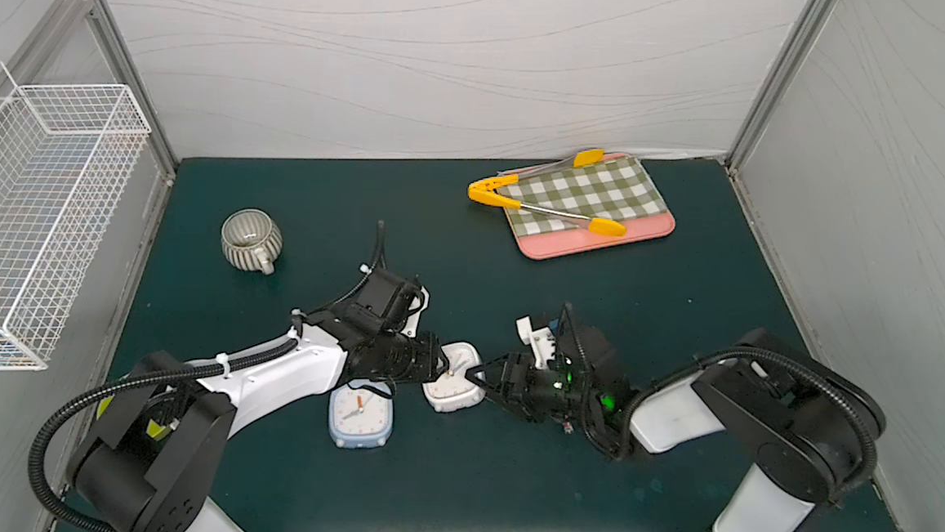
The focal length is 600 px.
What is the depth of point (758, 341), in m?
0.552
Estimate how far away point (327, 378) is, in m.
0.624
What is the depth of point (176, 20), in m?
1.014
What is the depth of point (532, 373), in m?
0.831
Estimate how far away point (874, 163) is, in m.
0.874
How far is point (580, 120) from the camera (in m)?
1.193
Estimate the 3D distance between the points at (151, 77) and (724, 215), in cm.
111.8
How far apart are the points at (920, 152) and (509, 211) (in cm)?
61.9
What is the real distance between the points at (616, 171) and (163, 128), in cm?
91.4
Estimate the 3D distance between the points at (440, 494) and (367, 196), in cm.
56.1
